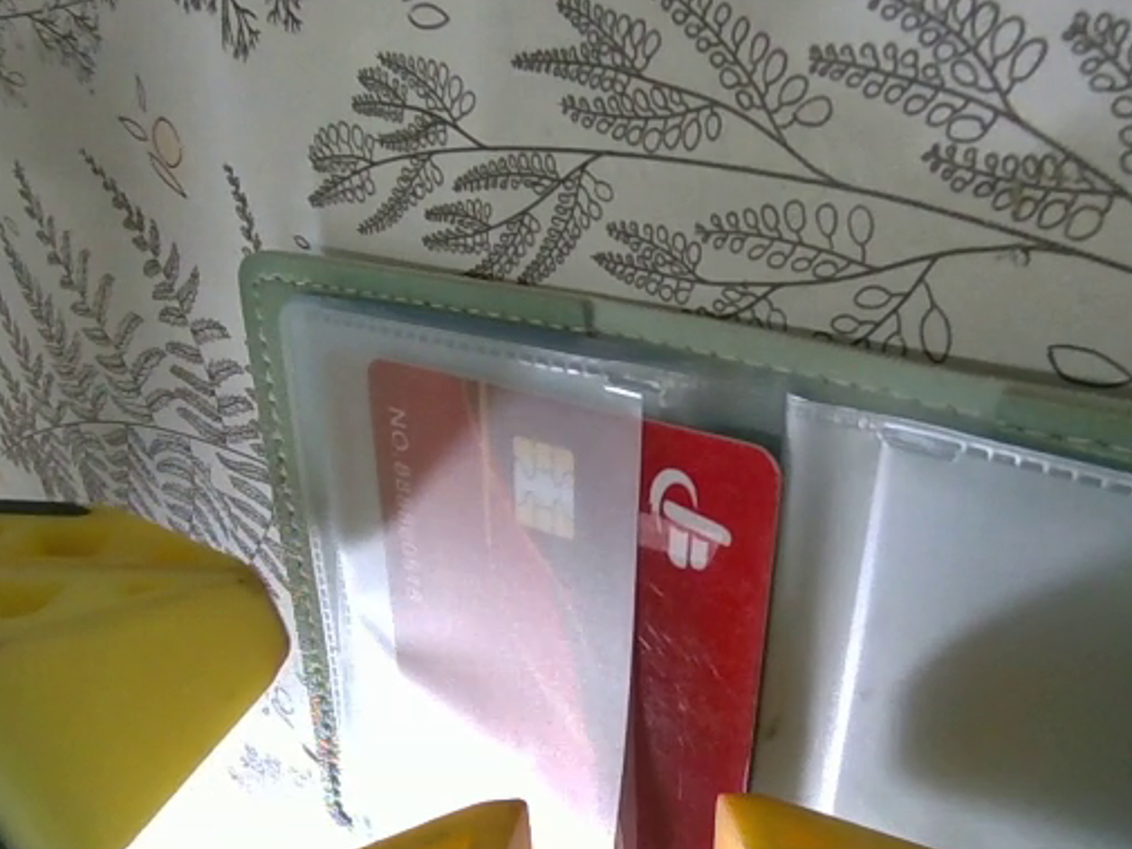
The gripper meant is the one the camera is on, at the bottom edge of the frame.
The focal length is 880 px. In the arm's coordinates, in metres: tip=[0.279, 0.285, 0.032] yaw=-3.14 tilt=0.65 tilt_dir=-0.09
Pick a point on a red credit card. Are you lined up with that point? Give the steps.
Red credit card: at (698, 708)
Going straight down, the gripper lands at: (680, 785)
Gap right in the picture ~ 0.002 m
Gap up in the picture ~ 0.011 m
Picture right, in the arm's axes = (cos(yaw), sin(yaw)) = (cos(-3.14), sin(-3.14)) = (-1.000, -0.002)
Picture up, in the arm's axes = (-sin(yaw), cos(yaw)) = (0.002, -1.000)
Move = gap right * picture right + gap up * picture up = 0.002 * (-1.000, -0.002) + 0.011 * (0.002, -1.000) = (-0.002, -0.011) m
Goal = tip + move = (0.279, 0.285) + (-0.002, -0.011) = (0.277, 0.274) m
Distance to move = sqrt((-0.002)**2 + (-0.011)**2) = 0.011 m
Lined up (within 0.02 m)? 0.011 < 0.02, so yes
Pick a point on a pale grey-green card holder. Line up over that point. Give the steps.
Pale grey-green card holder: at (563, 310)
Going straight down, the gripper lands at: (680, 785)
Gap right in the picture ~ -0.021 m
Gap up in the picture ~ 0.051 m
Picture right, in the arm's axes = (cos(yaw), sin(yaw)) = (cos(-3.14), sin(-3.14)) = (-1.000, -0.002)
Picture up, in the arm's axes = (-sin(yaw), cos(yaw)) = (0.002, -1.000)
Move = gap right * picture right + gap up * picture up = -0.021 * (-1.000, -0.002) + 0.051 * (0.002, -1.000) = (0.021, -0.051) m
Goal = tip + move = (0.279, 0.285) + (0.021, -0.051) = (0.300, 0.234) m
Distance to move = sqrt(0.021**2 + (-0.051)**2) = 0.055 m
Lined up before moving (within 0.02 m)? 0.055 >= 0.02, so no
